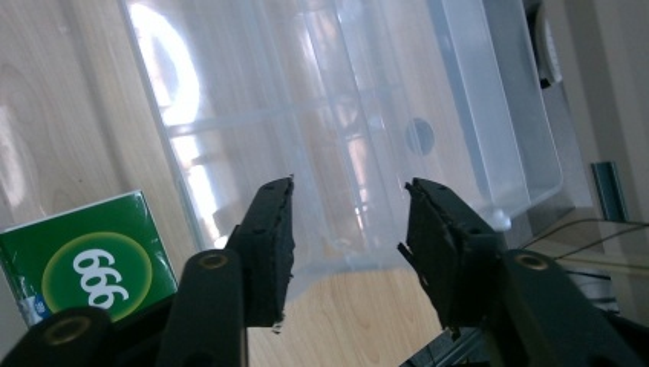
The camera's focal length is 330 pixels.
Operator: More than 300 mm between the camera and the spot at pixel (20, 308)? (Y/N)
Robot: N
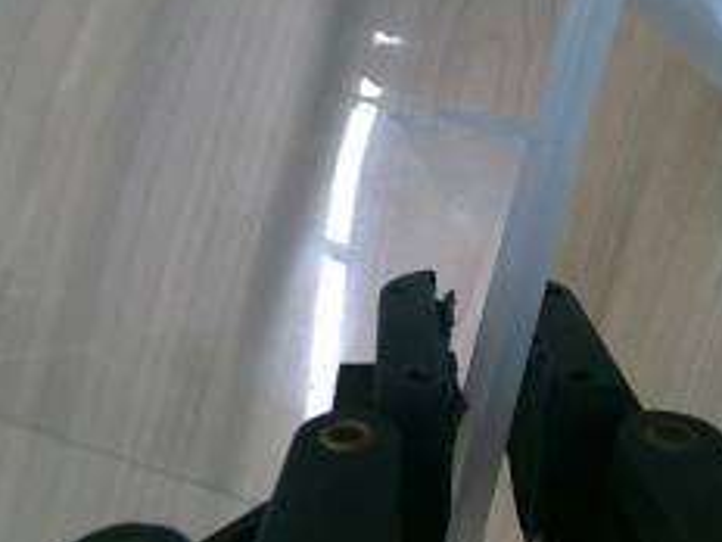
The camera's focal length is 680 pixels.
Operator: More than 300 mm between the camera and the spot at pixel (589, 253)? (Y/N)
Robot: N
